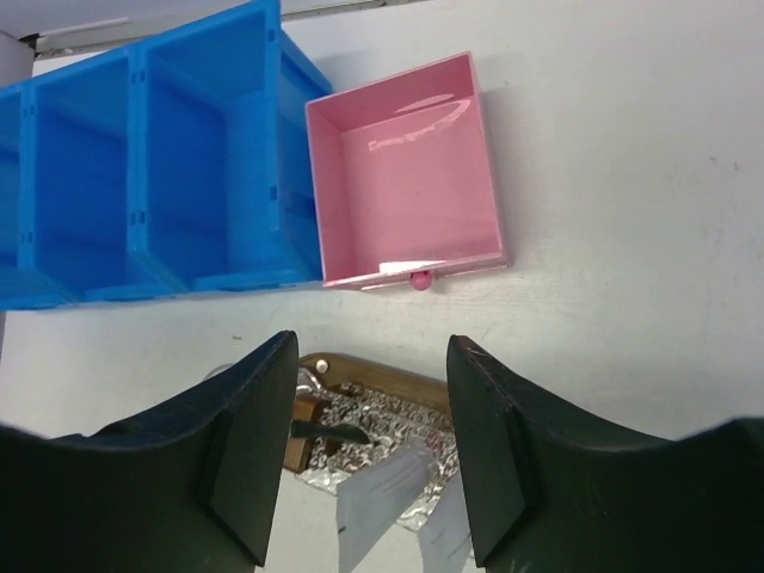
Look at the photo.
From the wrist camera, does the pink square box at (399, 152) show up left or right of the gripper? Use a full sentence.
Horizontally, the pink square box at (399, 152) is offset from the gripper to the right.
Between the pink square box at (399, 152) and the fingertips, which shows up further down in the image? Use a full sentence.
The fingertips are further down in the image.
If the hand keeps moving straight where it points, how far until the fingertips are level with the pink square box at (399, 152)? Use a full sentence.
To be level with the pink square box at (399, 152), the gripper must still advance 30.9 cm.
